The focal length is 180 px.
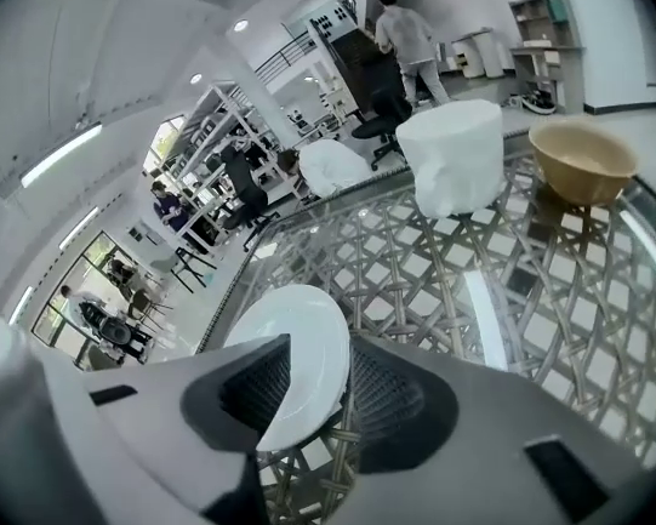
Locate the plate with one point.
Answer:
(318,352)

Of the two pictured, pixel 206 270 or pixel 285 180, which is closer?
pixel 285 180

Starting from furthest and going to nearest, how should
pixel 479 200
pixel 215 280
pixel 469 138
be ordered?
1. pixel 215 280
2. pixel 479 200
3. pixel 469 138

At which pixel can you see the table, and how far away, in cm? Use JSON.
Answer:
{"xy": [474, 262], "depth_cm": 14.0}

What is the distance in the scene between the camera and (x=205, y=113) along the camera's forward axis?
1888 millimetres

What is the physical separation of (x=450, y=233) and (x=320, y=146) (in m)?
1.404

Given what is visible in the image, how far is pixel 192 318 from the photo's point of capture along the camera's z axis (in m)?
2.035

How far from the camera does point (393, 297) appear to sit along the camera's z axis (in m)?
0.167

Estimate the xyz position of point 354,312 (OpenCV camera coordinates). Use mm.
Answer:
(27, 50, 180)

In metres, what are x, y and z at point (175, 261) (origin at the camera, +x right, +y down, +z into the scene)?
(-1.973, 0.014, 1.948)

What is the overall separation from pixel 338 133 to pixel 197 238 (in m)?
2.979

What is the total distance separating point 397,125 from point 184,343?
332.0 cm

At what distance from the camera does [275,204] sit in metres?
2.925

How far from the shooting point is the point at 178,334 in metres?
2.018

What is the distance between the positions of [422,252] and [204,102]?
2.993 m

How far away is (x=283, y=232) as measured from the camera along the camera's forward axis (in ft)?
1.185

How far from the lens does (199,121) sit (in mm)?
1988

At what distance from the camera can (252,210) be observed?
6.352 ft

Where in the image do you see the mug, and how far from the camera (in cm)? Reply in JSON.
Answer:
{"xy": [451, 153], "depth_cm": 11.2}

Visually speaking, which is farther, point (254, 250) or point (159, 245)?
point (159, 245)
